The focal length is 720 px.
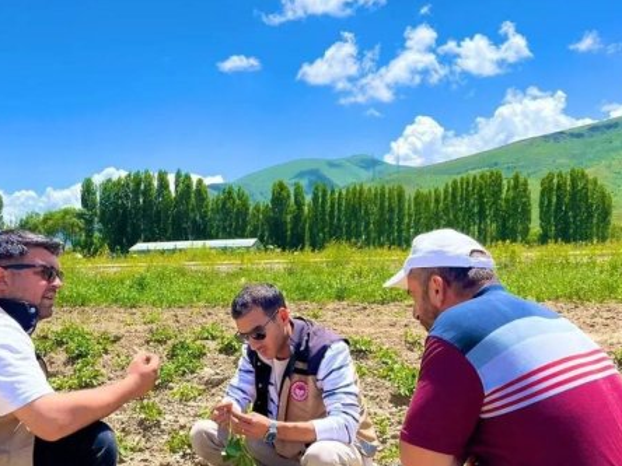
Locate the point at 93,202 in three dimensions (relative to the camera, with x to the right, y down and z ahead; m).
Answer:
(-21.86, -3.08, 71.31)

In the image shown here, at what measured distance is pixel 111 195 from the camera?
2722 inches

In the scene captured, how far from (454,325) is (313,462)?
5.44 feet

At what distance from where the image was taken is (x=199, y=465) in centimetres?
530

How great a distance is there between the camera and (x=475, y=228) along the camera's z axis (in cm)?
7490

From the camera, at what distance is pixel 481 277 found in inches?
110

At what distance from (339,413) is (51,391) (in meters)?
1.66

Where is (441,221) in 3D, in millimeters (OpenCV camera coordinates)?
(12835, -1029, 72647)

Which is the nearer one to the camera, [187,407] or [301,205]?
[187,407]

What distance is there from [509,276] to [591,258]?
421 cm

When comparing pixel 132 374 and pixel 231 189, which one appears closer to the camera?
pixel 132 374

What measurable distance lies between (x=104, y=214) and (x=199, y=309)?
60.1 metres

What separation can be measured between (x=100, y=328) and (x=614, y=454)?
9052 mm

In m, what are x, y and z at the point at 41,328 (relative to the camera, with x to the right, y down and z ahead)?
(-3.82, 1.35, 9.92)

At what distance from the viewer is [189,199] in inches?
2761

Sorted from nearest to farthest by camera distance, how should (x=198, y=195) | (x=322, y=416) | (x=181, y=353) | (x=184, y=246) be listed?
(x=322, y=416) < (x=181, y=353) < (x=184, y=246) < (x=198, y=195)

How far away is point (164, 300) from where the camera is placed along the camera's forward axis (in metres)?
13.1

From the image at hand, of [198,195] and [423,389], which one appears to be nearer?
[423,389]

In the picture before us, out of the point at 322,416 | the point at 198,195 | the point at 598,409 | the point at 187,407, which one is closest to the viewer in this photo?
the point at 598,409

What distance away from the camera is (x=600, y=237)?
73.4 meters

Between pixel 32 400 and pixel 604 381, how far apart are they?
2.15 m

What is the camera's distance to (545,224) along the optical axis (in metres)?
74.9

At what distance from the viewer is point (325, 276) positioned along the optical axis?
16.4 m
